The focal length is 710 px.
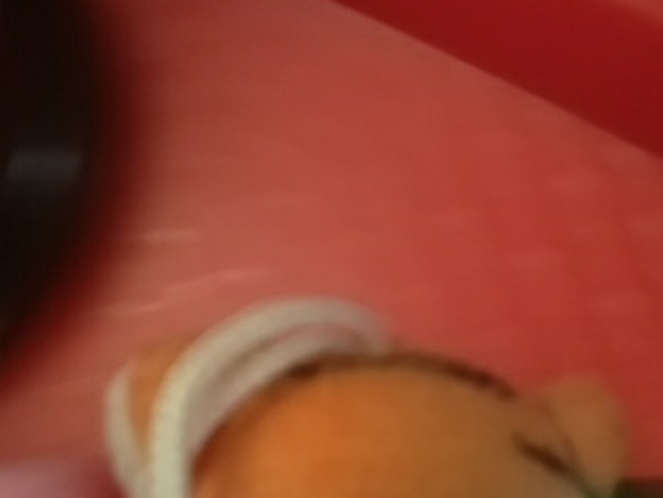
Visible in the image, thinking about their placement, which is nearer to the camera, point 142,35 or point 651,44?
point 651,44

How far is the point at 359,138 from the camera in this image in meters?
0.100

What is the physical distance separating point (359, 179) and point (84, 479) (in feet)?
0.173

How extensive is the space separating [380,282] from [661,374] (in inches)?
1.54

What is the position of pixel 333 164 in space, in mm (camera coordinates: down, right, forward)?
(-12, 0, 99)

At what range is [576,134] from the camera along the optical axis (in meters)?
0.096

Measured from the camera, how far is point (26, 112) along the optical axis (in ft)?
0.293

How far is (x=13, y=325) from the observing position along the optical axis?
0.306 ft

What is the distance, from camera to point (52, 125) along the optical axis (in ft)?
0.304

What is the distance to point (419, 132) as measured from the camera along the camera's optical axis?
99 millimetres

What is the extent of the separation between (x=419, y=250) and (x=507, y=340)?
17 millimetres

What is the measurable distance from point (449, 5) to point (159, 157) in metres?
0.044

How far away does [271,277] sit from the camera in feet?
0.316

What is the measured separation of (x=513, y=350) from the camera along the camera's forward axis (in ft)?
0.298

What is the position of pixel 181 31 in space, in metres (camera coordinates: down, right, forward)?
(-0.031, -0.021, 0.106)

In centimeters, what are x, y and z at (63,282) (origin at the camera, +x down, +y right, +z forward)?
(0.4, -3.6, 9.7)

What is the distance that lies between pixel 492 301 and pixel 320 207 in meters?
0.026

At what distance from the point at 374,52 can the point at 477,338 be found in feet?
0.139

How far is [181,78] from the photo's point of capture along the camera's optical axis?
0.344 feet
